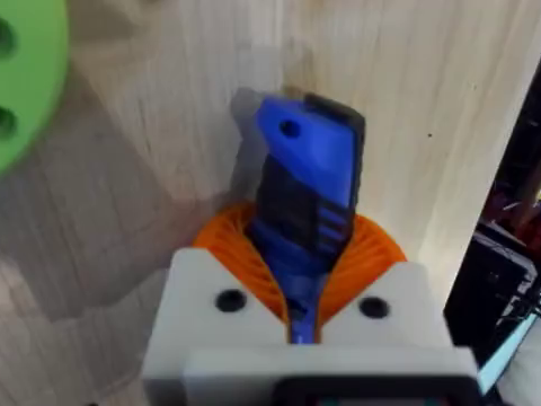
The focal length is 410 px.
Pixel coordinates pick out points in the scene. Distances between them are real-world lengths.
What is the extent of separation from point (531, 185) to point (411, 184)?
3.238 feet

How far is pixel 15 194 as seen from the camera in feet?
0.41

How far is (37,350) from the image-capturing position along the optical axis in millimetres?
156

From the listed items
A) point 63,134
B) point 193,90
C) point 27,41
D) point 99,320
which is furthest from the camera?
point 99,320

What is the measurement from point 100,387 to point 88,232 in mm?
84

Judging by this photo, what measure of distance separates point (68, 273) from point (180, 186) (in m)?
0.05

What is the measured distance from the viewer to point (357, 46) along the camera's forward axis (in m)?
0.19

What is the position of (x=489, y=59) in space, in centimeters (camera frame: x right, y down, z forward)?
(16.4, -10.7, 29.8)

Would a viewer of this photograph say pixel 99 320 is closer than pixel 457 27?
Yes

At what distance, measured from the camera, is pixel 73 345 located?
0.545 ft

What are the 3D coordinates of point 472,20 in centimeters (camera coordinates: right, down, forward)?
(12.8, -11.5, 25.3)

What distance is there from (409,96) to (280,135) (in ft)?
0.41

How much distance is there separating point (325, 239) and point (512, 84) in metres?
0.30

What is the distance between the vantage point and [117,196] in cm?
14.6

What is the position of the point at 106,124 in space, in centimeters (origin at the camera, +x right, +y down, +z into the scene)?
(-5.1, -2.4, 13.1)

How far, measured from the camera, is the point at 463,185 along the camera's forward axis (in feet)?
1.29

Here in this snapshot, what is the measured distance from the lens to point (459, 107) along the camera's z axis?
30.1 cm

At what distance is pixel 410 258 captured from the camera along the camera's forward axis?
0.39 metres

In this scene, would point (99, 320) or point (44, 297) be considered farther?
point (99, 320)

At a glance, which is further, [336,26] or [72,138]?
[336,26]

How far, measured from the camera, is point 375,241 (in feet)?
0.53

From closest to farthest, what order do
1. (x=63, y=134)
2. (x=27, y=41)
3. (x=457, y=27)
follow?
1. (x=27, y=41)
2. (x=63, y=134)
3. (x=457, y=27)

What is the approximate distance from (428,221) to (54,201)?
325 mm
